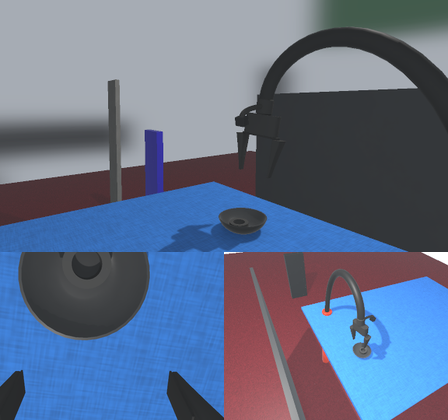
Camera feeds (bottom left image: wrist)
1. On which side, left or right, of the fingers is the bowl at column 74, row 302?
Hmm, left.
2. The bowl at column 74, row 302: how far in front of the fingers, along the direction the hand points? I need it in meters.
0.144 meters from the fingertips.
